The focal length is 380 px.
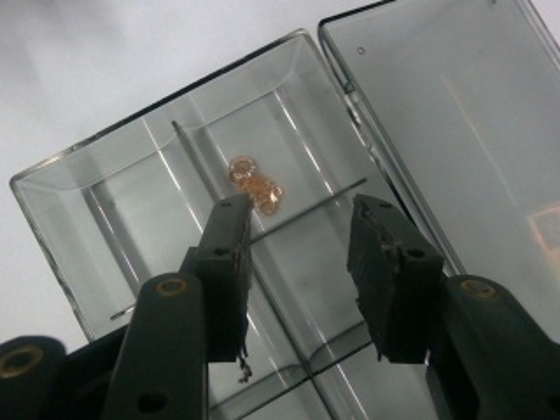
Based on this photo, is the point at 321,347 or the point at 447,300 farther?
the point at 321,347

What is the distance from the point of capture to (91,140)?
0.132 m

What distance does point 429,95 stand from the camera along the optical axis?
19.0cm

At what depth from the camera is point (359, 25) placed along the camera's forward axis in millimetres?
190

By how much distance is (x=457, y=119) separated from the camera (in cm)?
19.0

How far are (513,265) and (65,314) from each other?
21.4 centimetres

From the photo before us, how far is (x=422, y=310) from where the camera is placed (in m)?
0.077

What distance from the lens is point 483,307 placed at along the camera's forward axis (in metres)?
0.067

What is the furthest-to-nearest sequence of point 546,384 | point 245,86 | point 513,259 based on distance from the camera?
1. point 513,259
2. point 245,86
3. point 546,384

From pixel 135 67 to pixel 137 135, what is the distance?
0.054 metres

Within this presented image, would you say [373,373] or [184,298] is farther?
[373,373]

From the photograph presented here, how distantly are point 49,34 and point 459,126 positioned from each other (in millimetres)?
205

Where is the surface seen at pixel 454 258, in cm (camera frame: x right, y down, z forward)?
(8.2, 2.3, 18.4)

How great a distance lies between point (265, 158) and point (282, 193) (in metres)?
0.019

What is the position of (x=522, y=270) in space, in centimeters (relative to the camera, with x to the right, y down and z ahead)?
(11.6, 2.9, 18.7)

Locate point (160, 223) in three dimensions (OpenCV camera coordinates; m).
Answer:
(-0.056, 0.006, 0.174)

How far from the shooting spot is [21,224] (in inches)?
6.76

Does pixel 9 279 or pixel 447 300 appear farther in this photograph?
pixel 9 279

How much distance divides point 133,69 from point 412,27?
13.9 centimetres

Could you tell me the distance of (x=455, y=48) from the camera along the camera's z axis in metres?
0.193

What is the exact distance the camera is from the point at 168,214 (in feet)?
0.573

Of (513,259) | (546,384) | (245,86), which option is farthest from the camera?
(513,259)

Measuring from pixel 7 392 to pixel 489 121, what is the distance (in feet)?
0.691
